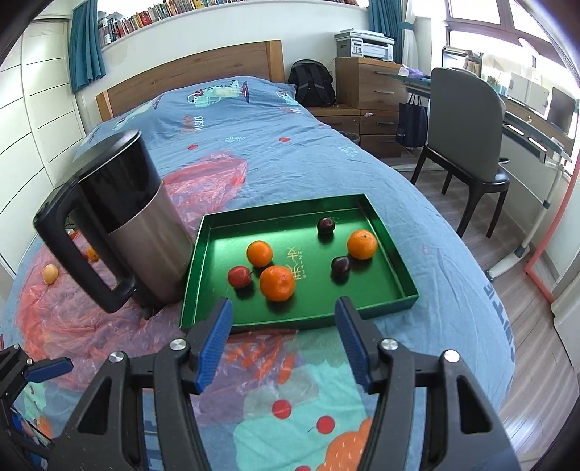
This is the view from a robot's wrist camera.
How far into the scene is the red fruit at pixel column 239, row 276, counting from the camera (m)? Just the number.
0.293

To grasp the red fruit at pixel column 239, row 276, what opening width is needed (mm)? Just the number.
33

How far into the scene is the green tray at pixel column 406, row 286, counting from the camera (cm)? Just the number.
26.3

